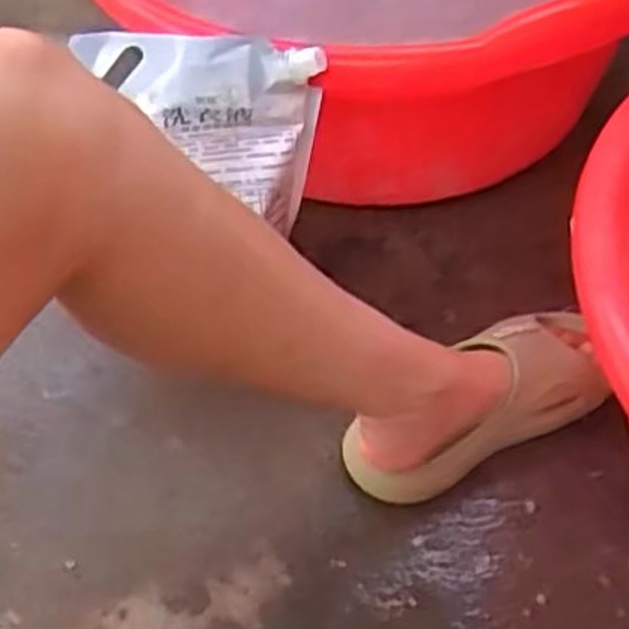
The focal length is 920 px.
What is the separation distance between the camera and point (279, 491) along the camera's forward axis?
70.2cm

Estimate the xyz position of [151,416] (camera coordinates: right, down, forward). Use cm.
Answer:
(-13.3, 8.3, 74.3)

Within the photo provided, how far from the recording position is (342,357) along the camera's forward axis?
1.917 feet

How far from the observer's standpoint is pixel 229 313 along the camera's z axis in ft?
1.65

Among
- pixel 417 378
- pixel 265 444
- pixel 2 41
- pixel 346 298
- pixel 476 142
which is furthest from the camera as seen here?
pixel 476 142

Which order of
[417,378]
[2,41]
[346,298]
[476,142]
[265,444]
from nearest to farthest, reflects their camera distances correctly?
[2,41], [346,298], [417,378], [265,444], [476,142]

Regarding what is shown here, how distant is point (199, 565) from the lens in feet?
2.18

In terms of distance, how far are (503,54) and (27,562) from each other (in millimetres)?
525

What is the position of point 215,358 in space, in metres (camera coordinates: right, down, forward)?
(-0.059, 0.026, 0.542)

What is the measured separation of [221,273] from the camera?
18.60 inches

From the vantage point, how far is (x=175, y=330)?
19.72 inches

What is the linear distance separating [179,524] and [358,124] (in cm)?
35.4

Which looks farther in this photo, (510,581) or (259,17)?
(259,17)

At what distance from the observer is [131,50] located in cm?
63.9

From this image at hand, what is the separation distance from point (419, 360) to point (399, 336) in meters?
0.03

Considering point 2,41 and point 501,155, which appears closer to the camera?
point 2,41

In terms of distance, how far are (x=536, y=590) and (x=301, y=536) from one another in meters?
0.17

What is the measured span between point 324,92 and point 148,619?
413mm

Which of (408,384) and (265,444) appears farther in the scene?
(265,444)

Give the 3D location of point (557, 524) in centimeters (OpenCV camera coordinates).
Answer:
(17.4, 15.1, 68.6)

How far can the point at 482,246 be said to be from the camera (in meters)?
0.85

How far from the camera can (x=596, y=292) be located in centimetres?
57.4

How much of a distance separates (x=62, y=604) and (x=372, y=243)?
412 millimetres
